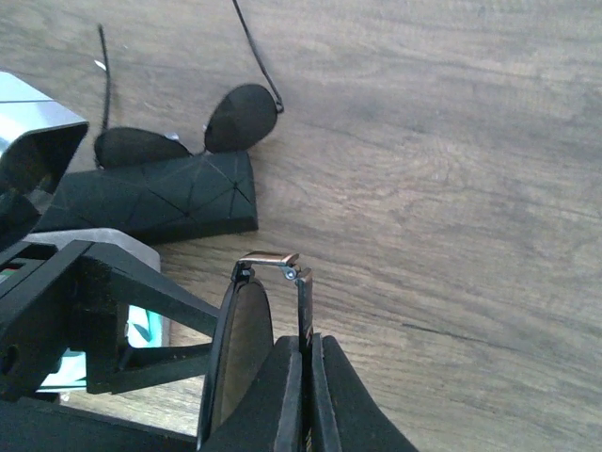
Point (480, 23) lies at roughly 34.0 cm from the camera.
The range from the camera to point (499, 353) is 24.0 cm.
The estimated distance from point (273, 241) to point (593, 202) is 24.2 cm.
Point (593, 202) sits 27.4 cm from the camera.
The depth gap between point (377, 338) and the farther point (125, 34) is 10.5 cm.
Of point (481, 72) and point (273, 241), the one sitting further away is point (481, 72).
